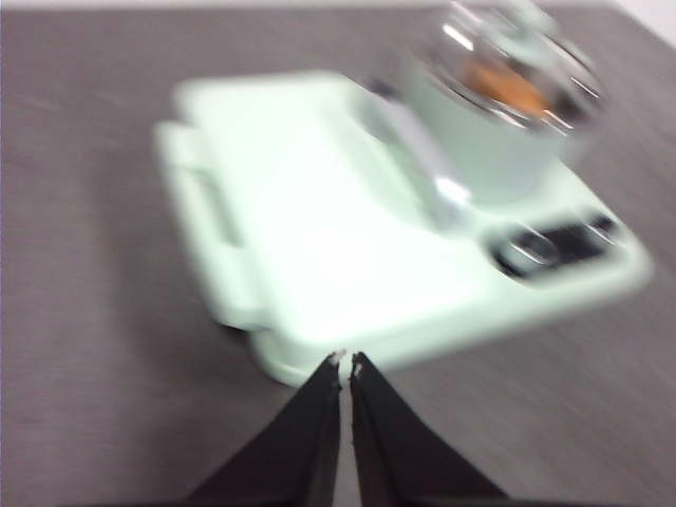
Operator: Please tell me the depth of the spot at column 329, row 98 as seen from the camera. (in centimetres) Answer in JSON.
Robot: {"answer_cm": 41.9}
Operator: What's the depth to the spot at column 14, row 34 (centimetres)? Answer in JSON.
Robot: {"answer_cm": 54.4}
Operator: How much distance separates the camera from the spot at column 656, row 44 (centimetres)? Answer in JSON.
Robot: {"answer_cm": 84.2}
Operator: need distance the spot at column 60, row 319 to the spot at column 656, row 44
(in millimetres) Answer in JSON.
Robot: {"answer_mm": 990}
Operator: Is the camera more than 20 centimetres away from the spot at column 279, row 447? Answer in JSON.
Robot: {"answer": false}
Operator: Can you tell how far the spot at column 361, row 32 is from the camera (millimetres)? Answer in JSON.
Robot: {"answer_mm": 684}
